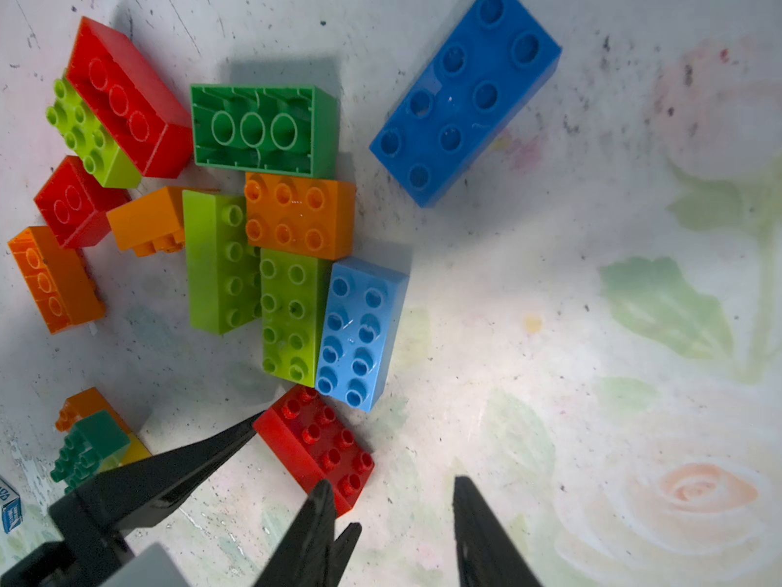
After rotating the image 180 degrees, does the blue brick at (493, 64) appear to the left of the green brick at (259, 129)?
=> yes
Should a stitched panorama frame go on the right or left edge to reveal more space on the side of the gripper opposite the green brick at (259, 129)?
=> right
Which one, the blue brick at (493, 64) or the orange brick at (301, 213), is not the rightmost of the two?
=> the orange brick
